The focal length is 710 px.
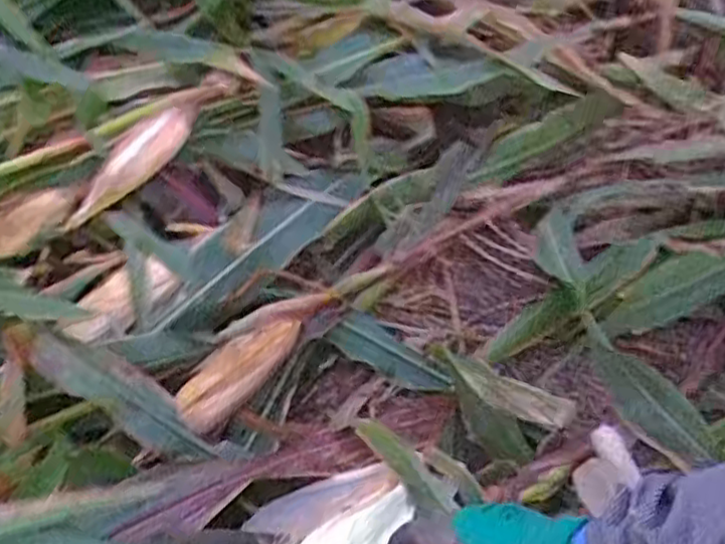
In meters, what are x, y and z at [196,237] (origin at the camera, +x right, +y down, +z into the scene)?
(-0.199, -0.041, 0.854)

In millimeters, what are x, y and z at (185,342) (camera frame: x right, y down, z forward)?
(-180, 72, 722)

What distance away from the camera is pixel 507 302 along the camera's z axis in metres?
0.92

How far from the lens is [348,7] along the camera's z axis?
3.187 ft

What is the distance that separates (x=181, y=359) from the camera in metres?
0.72

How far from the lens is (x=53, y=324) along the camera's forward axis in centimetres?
75.8

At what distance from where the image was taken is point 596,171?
3.273ft

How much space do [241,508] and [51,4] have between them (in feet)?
2.53

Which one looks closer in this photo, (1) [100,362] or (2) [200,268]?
(1) [100,362]

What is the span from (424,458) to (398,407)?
158mm

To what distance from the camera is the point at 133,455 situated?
26.23 inches

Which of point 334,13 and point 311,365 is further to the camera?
point 334,13

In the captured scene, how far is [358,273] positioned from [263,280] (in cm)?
11.9

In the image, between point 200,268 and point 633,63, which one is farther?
point 633,63

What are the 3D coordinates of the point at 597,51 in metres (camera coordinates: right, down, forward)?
(0.368, -0.344, 1.115)

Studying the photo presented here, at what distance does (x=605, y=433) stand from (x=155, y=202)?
60.3cm

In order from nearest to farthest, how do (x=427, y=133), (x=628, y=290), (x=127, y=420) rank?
(x=127, y=420)
(x=628, y=290)
(x=427, y=133)

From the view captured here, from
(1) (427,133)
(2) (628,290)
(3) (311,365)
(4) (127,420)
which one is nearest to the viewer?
(4) (127,420)

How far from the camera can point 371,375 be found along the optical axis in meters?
0.83

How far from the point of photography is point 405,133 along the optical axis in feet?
3.43

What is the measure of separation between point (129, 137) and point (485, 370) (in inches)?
20.07

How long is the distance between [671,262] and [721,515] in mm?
573

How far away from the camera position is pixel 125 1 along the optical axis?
0.98 m
